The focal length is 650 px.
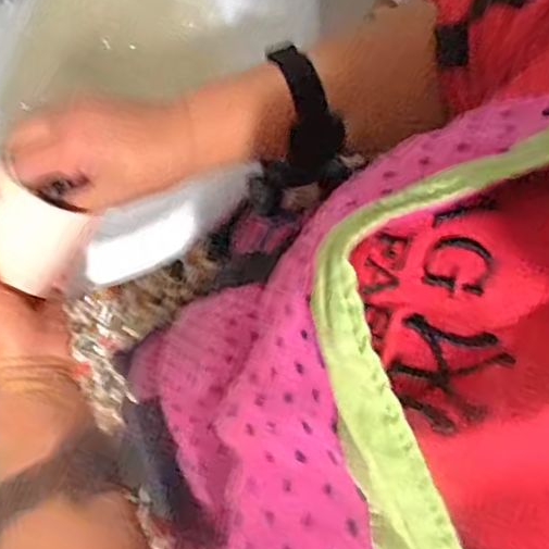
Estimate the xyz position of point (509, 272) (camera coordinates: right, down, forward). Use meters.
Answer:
(0.075, -0.002, 0.230)

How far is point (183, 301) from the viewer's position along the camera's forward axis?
55.22 inches

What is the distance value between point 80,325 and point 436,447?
49.66 inches

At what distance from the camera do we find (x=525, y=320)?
22.1 cm

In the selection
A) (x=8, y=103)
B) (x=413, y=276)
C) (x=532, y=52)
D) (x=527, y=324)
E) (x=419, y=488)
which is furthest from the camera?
(x=8, y=103)

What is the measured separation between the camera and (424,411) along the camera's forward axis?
0.728 ft

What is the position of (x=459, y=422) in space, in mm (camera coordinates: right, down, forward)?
(52, 41, 212)

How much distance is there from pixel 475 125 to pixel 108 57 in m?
0.550

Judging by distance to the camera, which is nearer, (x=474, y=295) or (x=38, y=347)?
(x=474, y=295)

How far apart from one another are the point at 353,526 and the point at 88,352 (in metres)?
1.227

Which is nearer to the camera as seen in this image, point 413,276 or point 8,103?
point 413,276

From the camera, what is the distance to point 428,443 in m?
0.213

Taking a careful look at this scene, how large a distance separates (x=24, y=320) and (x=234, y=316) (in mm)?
140

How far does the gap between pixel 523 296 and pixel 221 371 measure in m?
0.205

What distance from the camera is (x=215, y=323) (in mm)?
417

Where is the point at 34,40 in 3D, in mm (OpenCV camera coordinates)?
(-274, -266, 683)

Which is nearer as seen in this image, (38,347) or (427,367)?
(427,367)

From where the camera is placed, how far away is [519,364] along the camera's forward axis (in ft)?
0.702

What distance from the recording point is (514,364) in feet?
0.703

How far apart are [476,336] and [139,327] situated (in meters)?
1.234

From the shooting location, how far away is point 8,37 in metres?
0.669

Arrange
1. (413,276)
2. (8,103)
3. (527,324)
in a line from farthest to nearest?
(8,103)
(413,276)
(527,324)

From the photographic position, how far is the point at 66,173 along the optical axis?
387 millimetres
